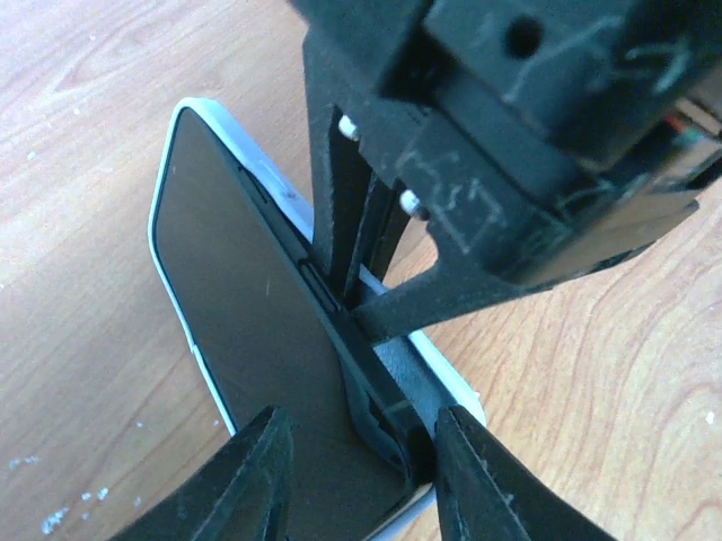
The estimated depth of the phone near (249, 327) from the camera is 13 cm.
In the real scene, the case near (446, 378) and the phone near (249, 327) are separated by 6 cm, point to point.
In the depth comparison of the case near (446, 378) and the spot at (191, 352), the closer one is the case near (446, 378).
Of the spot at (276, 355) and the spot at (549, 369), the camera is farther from the spot at (549, 369).
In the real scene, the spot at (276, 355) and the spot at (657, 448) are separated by 14 cm, point to point.
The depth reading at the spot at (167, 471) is 16 cm.
